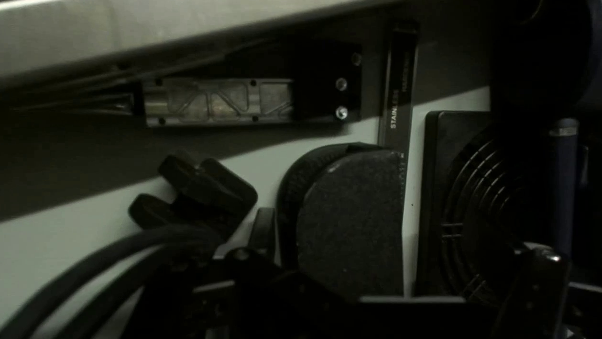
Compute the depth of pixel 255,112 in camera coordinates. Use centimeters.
15.6 cm.
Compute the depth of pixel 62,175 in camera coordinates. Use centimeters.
15.0 cm.
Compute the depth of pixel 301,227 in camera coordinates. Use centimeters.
12.9 cm.
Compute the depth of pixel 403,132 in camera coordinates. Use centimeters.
17.7 cm.
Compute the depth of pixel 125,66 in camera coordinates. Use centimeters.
9.8 cm.
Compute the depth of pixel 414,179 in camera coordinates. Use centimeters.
18.4 cm.
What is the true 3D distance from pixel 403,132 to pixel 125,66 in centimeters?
12.8 cm.
